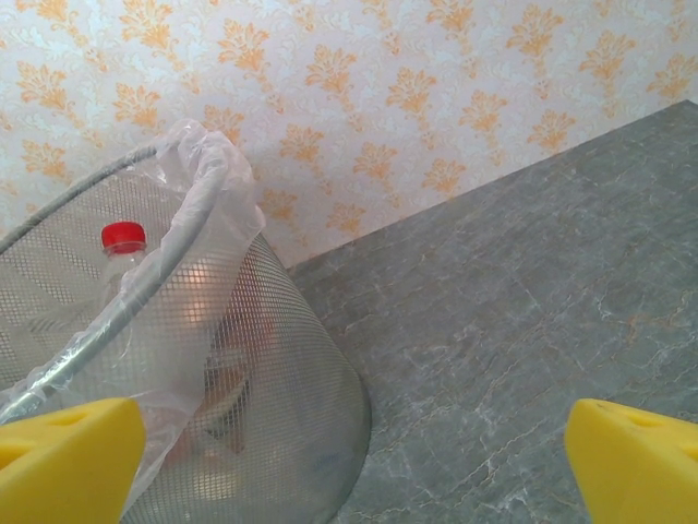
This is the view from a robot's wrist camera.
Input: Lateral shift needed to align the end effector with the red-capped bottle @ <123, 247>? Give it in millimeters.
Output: left 187
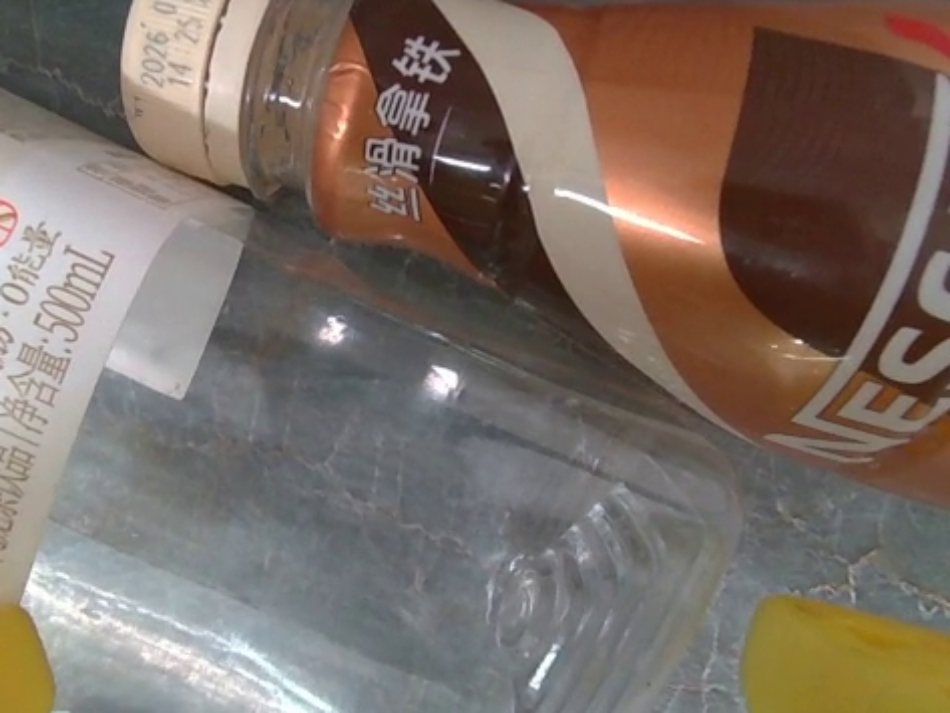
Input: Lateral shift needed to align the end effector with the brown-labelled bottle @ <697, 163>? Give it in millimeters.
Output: right 32
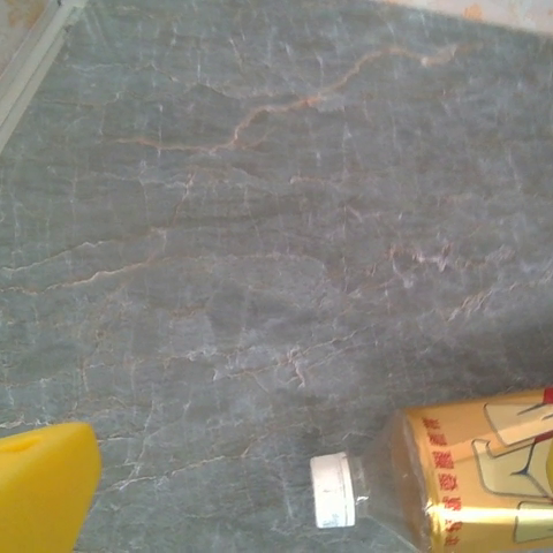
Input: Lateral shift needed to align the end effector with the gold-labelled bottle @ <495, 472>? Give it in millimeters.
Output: right 70
